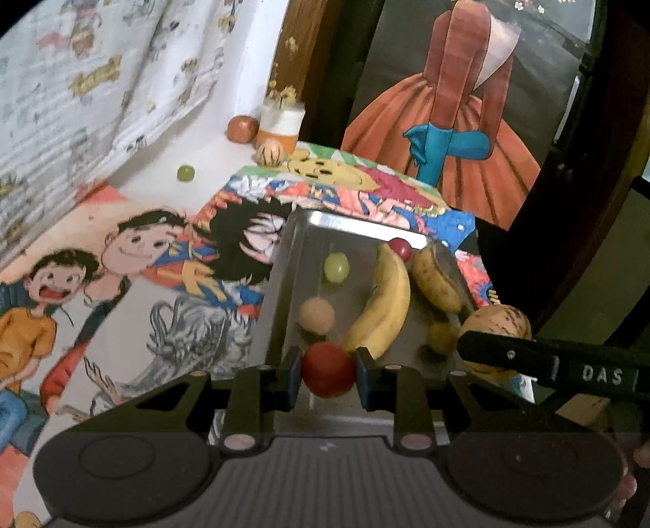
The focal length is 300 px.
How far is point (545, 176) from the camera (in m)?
0.710
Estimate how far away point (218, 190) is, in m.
0.371
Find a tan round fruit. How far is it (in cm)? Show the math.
Location: (317, 316)
Edges: (298, 312), (335, 319)
Size in pixels = sqrt((335 - 298)^2 + (319 - 312)^2) = 38 px
Actual size: about 2.7 cm
Distance from the camera = focal length * actual size / size in pixels = 300 * 2.7 / 38 = 21.3 cm
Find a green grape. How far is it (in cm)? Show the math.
Location: (336, 266)
Edges: (336, 252), (336, 284)
Size in pixels = 284 - 252 = 32 px
Actual size: about 2.9 cm
Distance from the camera = focal length * actual size / size in pixels = 300 * 2.9 / 32 = 27.2 cm
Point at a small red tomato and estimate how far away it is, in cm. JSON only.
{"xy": [327, 368], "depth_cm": 13.2}
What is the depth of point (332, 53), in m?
0.639
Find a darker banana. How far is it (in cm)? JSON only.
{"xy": [435, 276], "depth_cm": 27.9}
